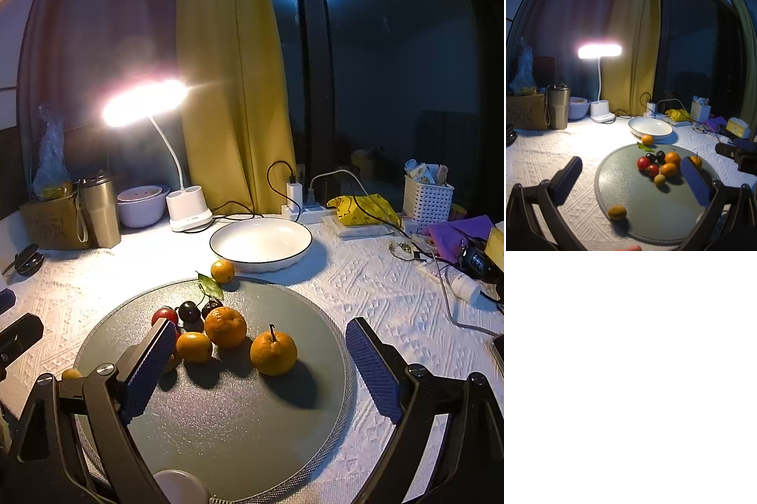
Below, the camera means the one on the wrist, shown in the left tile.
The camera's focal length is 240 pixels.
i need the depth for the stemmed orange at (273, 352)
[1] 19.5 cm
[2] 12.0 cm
[1] 19.5 cm
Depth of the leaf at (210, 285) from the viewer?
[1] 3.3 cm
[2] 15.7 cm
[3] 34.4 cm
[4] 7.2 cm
[3] 34.4 cm
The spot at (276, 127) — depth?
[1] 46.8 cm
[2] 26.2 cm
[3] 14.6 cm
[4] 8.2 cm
[1] 46.8 cm
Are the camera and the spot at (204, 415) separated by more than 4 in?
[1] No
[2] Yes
[2] Yes
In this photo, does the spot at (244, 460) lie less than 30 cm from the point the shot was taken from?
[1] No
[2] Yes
[2] Yes
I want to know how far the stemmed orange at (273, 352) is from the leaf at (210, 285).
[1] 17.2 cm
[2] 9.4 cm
[1] 17.2 cm
